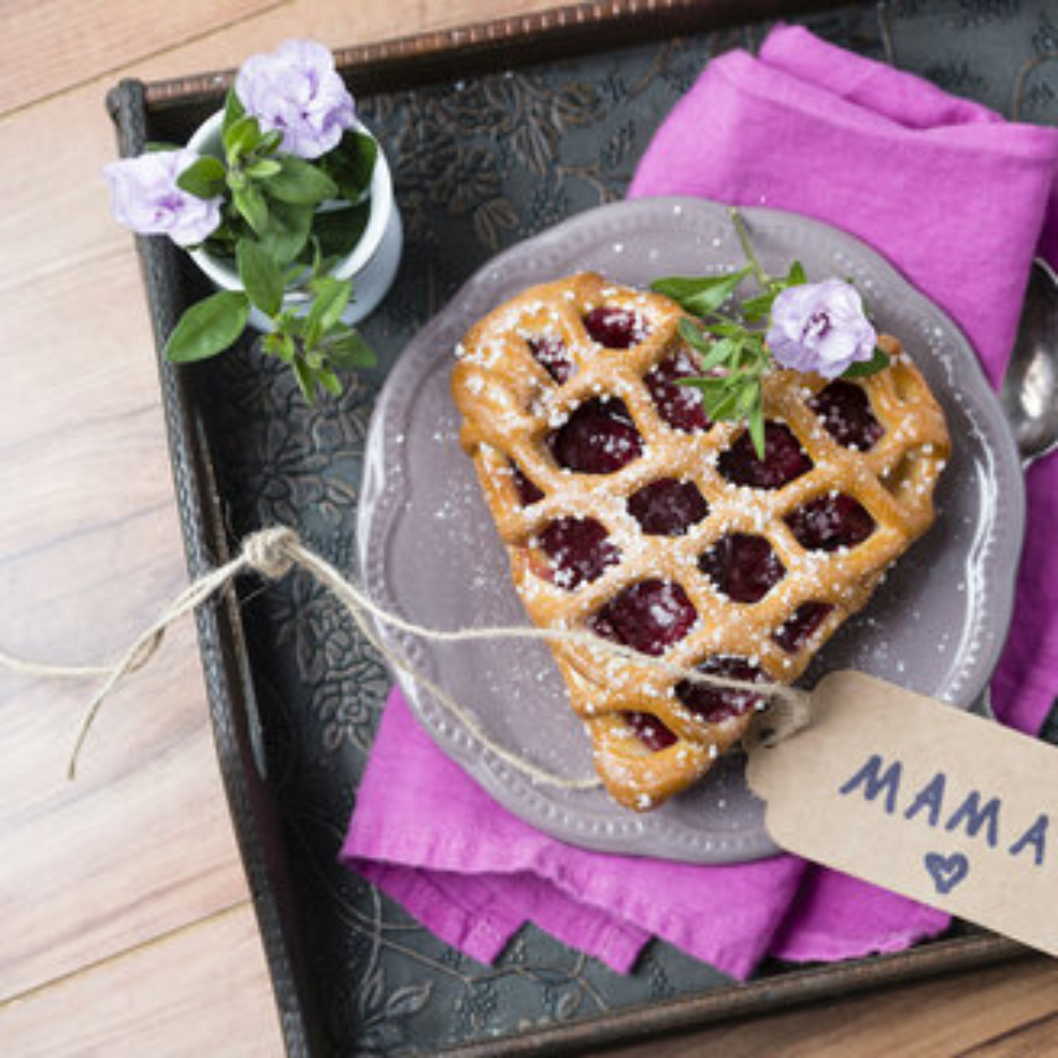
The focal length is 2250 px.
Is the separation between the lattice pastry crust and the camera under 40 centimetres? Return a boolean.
false
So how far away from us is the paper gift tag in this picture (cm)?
around 71.2 centimetres
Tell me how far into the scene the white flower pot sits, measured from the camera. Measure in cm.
around 68.9 centimetres
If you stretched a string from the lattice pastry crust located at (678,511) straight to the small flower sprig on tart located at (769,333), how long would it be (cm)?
around 6.8 centimetres
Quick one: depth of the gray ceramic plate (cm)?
around 72.3 centimetres
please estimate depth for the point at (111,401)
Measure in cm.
around 76.5 centimetres
